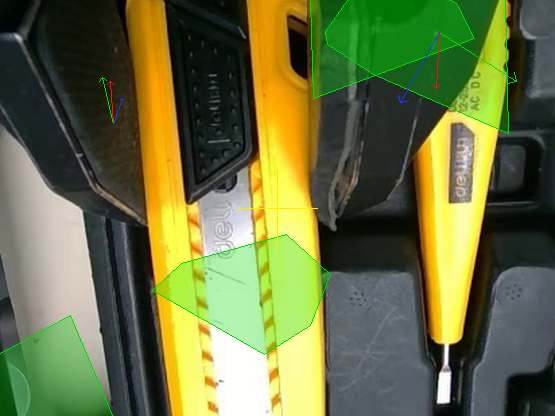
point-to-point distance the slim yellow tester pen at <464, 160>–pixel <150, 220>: 61 mm
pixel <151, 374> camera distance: 111 mm
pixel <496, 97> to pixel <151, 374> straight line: 89 mm
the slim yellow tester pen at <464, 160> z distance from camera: 104 mm
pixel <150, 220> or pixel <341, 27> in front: pixel <341, 27>
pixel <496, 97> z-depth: 101 mm
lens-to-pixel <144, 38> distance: 88 mm
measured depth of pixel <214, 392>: 105 mm
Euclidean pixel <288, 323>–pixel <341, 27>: 62 mm
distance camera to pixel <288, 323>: 103 mm
